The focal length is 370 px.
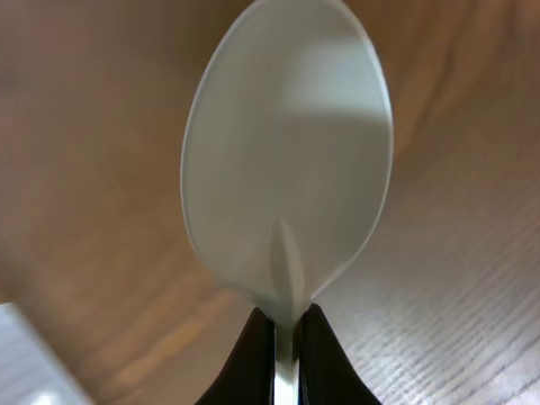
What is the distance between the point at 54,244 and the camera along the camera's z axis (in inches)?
12.12

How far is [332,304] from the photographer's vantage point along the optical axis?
0.25 metres

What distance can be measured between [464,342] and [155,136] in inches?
10.15

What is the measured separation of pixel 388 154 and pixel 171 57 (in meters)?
0.17

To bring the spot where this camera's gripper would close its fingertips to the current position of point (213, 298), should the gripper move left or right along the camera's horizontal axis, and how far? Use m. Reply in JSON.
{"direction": "left", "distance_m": 0.045}

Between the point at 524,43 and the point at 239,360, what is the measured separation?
0.24 m

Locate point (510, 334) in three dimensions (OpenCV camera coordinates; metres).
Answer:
(0.153, 0.084, 0.227)

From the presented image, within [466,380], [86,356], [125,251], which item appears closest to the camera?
[466,380]

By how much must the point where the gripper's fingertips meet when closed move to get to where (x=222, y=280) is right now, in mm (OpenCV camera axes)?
(-37, 24, 178)

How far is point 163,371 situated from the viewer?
29.4cm

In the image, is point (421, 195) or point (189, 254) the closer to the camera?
point (421, 195)

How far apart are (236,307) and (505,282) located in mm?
182

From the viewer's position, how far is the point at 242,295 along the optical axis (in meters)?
0.27

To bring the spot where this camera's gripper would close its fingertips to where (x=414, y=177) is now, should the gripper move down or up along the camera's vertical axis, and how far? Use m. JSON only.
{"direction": "up", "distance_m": 0.051}

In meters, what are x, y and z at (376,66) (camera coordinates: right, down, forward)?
(0.068, -0.086, 0.230)

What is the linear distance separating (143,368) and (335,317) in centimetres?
16.5

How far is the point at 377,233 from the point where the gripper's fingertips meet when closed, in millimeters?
162

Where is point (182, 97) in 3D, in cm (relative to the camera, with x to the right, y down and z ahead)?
(-6.3, -7.6, 26.6)

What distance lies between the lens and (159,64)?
26.8 centimetres

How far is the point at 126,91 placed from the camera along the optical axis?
0.28m

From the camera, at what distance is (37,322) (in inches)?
12.64

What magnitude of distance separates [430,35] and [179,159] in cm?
18.7

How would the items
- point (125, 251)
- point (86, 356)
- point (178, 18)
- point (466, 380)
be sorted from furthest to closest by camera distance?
point (86, 356) → point (125, 251) → point (178, 18) → point (466, 380)

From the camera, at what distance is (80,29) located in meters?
0.28

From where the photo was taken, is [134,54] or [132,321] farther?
[132,321]

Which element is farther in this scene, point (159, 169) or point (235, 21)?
point (159, 169)

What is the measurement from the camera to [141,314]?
11.56 inches
